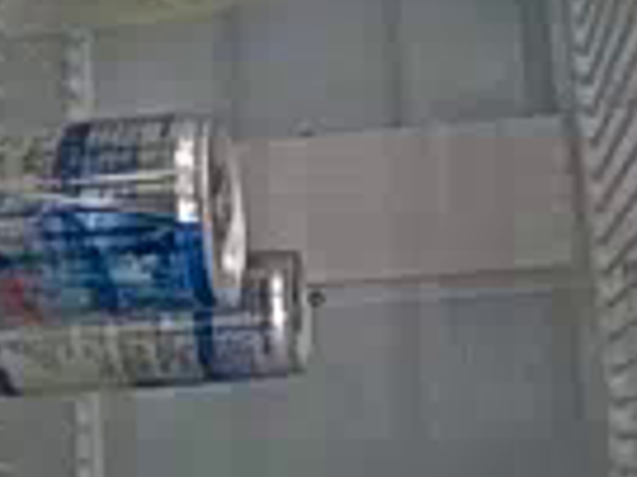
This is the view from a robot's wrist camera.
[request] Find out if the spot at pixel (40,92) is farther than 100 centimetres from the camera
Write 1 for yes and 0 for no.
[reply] 0
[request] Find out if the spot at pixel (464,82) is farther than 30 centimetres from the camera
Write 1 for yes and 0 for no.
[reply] 1
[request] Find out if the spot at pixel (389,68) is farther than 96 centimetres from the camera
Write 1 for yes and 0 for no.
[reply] 0
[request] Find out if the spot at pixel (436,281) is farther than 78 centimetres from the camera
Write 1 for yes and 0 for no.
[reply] 0
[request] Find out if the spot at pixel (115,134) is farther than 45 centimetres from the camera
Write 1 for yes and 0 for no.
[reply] 0
